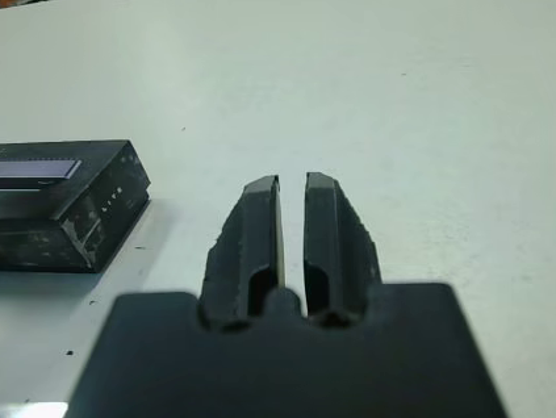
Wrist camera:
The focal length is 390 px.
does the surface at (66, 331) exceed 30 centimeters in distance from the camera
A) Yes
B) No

B) No

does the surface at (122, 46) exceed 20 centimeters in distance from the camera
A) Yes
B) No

A) Yes

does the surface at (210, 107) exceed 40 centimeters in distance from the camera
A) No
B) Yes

A) No

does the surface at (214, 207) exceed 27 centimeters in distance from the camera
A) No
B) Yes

A) No

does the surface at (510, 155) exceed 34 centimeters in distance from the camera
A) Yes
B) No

B) No

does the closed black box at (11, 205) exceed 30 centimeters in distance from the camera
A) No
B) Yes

A) No

